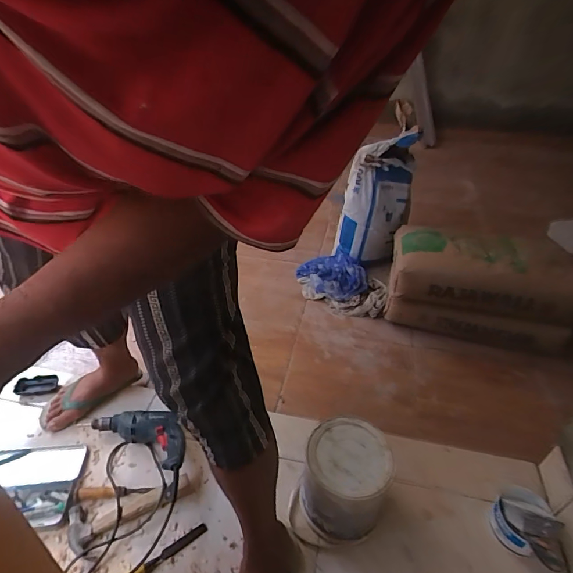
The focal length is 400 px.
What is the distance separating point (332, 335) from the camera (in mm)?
1396

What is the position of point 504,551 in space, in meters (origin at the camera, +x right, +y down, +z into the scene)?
(0.449, 0.545, 0.823)

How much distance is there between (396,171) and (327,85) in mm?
1440

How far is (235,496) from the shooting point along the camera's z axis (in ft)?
2.224

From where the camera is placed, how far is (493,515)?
85.8cm

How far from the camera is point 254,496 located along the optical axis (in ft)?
2.256

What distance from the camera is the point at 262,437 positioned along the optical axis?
61.8 cm

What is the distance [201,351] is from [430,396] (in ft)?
2.902

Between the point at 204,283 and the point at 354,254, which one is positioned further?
the point at 354,254

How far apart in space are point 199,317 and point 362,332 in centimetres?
98.1

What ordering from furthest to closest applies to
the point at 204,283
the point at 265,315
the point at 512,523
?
the point at 265,315 → the point at 512,523 → the point at 204,283

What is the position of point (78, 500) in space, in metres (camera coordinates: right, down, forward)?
(-0.459, 0.471, 0.881)

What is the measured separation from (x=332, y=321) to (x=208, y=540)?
80.6cm

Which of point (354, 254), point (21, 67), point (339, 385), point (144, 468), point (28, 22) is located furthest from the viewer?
point (354, 254)

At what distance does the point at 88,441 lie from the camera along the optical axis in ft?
3.265

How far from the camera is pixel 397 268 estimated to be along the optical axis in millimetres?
1413

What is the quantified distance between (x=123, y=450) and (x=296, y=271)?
975 millimetres

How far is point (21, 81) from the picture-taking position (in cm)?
19.3

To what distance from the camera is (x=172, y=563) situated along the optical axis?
799 mm

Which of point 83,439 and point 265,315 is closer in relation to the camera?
point 83,439

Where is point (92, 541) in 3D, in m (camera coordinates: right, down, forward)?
(-0.397, 0.521, 0.817)

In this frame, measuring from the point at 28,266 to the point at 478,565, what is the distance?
1.018m

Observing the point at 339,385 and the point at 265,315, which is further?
the point at 265,315
